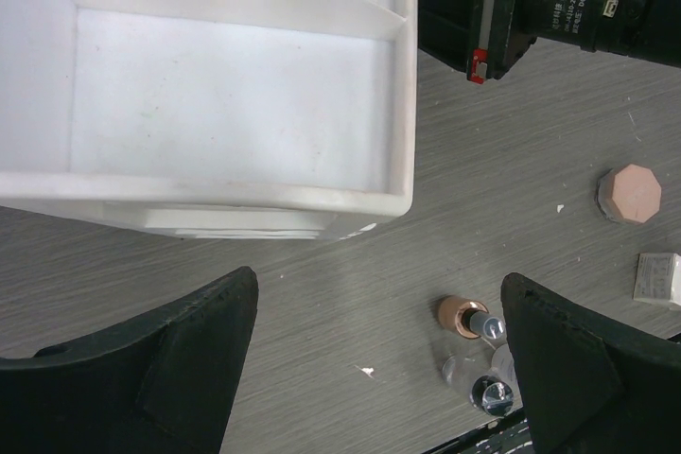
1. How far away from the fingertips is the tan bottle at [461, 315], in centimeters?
The fingertips are 25.1 cm from the tan bottle at [461, 315].
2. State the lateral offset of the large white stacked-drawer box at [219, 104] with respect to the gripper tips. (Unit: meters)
0.078 m left.
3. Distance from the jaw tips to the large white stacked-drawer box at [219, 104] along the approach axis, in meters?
That'd be 0.094 m.
